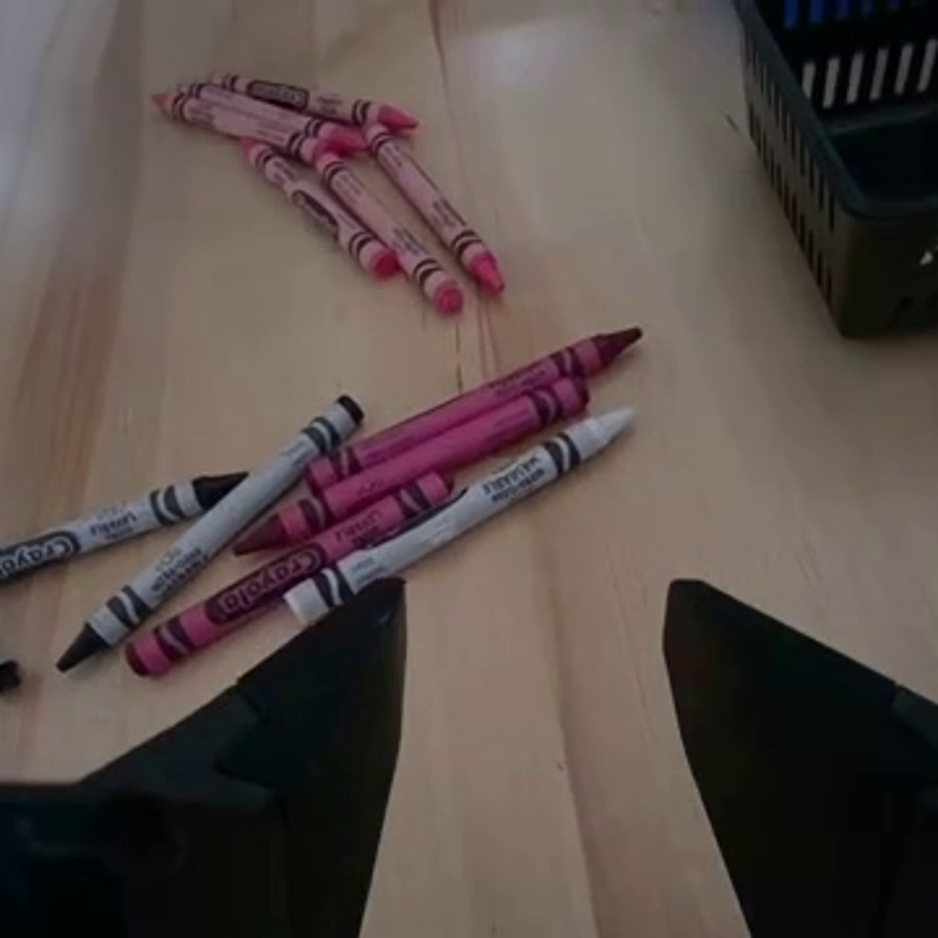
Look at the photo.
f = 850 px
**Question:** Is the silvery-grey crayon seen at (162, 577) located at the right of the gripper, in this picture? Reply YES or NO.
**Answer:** NO

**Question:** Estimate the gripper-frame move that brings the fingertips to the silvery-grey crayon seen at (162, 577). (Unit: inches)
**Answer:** Left 3.2 in, then down 1.3 in, then forward 3.0 in

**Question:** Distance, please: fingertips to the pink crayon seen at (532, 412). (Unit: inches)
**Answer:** About 4.0 in

